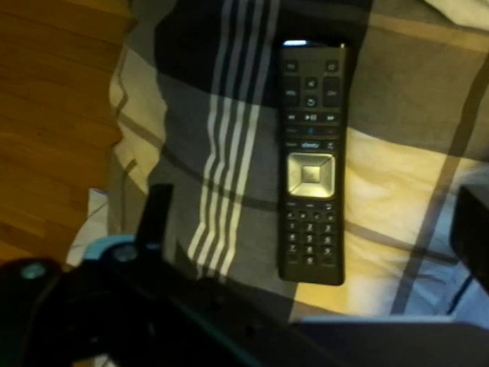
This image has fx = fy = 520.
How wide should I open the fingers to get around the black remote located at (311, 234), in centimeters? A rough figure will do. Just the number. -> 4
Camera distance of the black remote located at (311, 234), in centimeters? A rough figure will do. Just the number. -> 38
